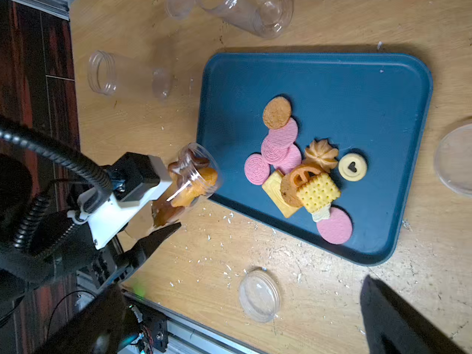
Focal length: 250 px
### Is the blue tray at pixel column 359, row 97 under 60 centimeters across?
yes

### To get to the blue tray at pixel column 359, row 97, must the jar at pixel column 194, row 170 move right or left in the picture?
right

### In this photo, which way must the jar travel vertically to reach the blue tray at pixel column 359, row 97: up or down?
up

